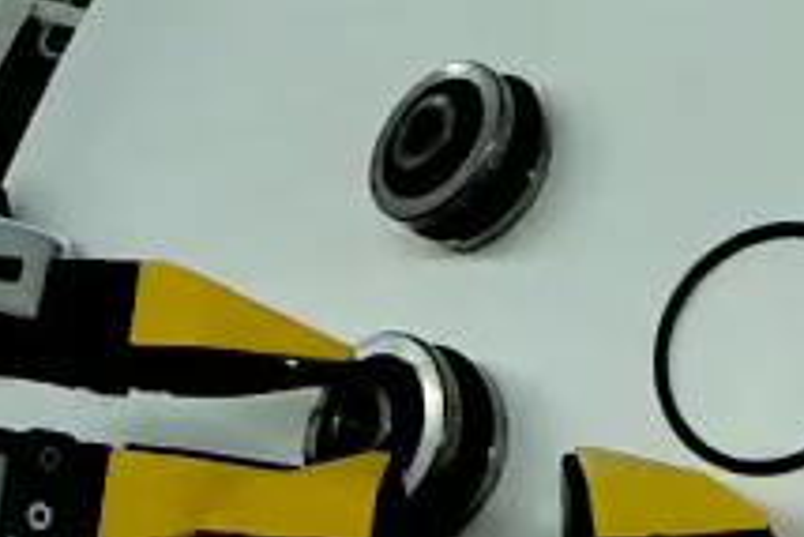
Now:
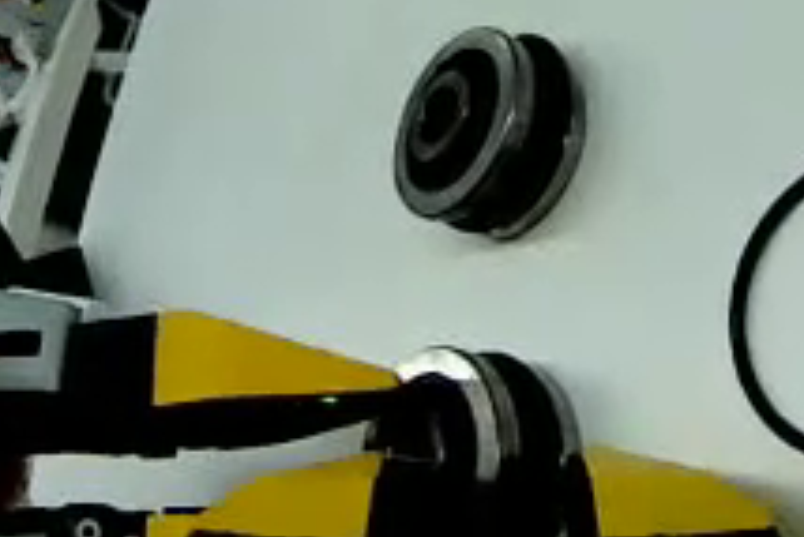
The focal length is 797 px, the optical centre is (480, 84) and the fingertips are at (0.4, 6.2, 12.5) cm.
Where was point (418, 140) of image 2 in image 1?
[399, 151]
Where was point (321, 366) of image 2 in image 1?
[287, 331]
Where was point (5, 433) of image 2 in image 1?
out of view
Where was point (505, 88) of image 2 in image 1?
[488, 120]
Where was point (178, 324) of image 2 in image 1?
[159, 274]
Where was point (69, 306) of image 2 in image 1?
[50, 240]
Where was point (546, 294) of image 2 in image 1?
[495, 302]
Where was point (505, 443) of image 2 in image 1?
[449, 426]
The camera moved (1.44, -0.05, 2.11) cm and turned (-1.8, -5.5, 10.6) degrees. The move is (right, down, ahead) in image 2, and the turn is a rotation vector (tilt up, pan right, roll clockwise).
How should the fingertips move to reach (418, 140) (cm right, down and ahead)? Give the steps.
Same point in image 1: (399, 151)
Lens distortion: small
With the camera's turn undone = (399, 151) rotated by (1.8, 5.5, -10.6) degrees = (487, 132)
Disparity in x = 487 − 418 = 69 px
Pixels from centre = 487 − 480 = 7 px
Depth = (focal length × move right − pixels from centre × move ahead) / disparity = (797 × 1.44 − 7 × 2.11) / 69 = (1147.68 − 14.77) / 69 = 1132.91 / 69 = 16.4 cm
Right of the camera = (x − centre x) × depth / focal length = (418 − 480) × 16.4 / 797 = -1.3 cm
Down from the camera = (y − centre y) × depth / focal length = (140 − 84) × 16.4 / 797 = 1.2 cm
Offset = (right, down, depth) − fingertips = (-1.3, 1.2, 16.4) − (0.4, 6.2, 12.5) = (-1.7, -5.0, 3.9) cm
If I closed now, would that point be between the fingertips? no
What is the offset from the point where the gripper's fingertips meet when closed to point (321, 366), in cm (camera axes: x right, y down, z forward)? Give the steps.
Same point in image 1: (287, 331)
Lens distortion: noticeable, but triangulation still works here
With the camera's turn undone = (287, 331) rotated by (1.8, 5.5, -10.6) degrees = (412, 324)
Disparity in x = 412 − 321 = 91 px
Pixels from centre = 412 − 480 = -68 px
Depth = (focal length × move right − pixels from centre × move ahead) / disparity = (797 × 1.44 − (-68) × 2.11) / 91 = (1147.68 − (-143.48)) / 91 = 1291.16 / 91 = 14.2 cm
Right of the camera ≈ -3.0 cm
Down from the camera ≈ 5.3 cm
Offset = (right, down, depth) − fingertips = (-3.0, 5.3, 14.2) − (0.4, 6.2, 12.5) = (-3.4, -0.9, 1.7) cm
If I closed now, would that point be between the fingertips? no
